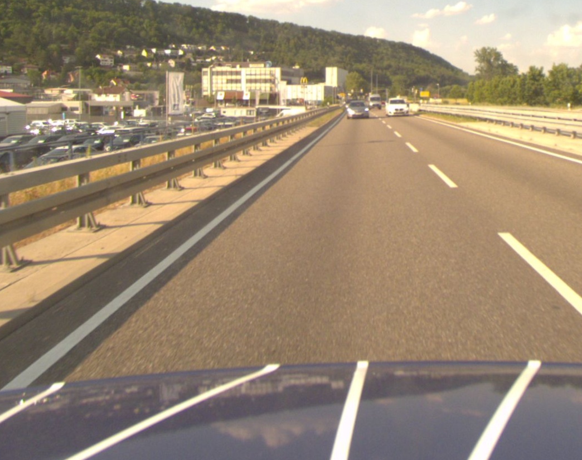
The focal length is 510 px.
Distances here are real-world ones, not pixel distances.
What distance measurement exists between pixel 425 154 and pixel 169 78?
40177 millimetres

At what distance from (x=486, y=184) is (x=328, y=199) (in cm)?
281

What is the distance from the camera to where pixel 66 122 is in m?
82.8

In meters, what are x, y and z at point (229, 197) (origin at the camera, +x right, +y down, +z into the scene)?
(-1.00, -0.58, 9.22)

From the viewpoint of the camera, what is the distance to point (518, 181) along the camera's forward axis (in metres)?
8.65

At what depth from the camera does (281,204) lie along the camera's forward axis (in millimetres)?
8457

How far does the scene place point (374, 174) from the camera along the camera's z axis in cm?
1120

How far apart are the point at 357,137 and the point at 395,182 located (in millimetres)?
13320

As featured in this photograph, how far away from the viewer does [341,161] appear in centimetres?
1355

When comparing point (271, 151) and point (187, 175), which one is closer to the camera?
point (187, 175)

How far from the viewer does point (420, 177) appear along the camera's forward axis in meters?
9.61

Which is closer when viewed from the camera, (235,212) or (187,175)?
(235,212)

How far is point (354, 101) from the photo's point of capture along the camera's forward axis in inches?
1580

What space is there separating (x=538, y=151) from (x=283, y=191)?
7.37 meters

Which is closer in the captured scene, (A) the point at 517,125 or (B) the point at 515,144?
(B) the point at 515,144

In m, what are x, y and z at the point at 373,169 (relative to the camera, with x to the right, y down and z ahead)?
(1.99, -1.37, 11.75)

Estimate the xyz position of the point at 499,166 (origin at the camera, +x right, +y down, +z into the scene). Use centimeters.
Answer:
(458, -129, 1059)

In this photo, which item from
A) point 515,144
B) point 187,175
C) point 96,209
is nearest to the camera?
point 96,209

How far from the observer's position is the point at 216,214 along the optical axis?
7.92 m

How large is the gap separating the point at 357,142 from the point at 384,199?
10.7 metres

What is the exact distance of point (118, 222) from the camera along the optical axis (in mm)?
7346

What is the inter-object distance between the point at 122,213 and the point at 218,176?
367cm

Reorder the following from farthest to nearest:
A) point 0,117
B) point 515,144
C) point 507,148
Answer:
point 0,117 > point 515,144 > point 507,148
